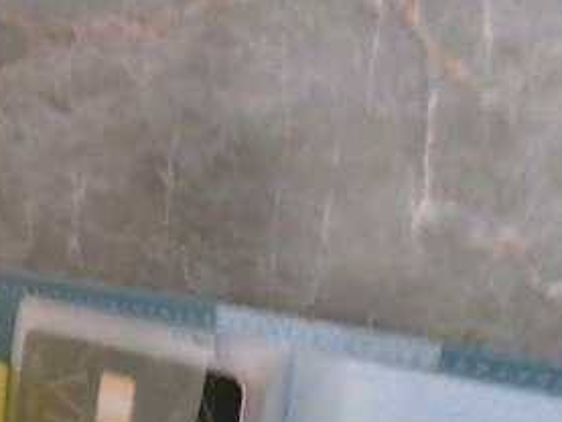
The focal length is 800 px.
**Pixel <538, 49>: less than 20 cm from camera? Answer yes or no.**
yes

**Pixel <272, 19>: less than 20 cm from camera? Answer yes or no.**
yes

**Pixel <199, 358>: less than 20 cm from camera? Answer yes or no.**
yes

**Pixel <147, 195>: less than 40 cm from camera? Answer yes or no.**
yes

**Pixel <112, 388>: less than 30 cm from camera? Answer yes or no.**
yes

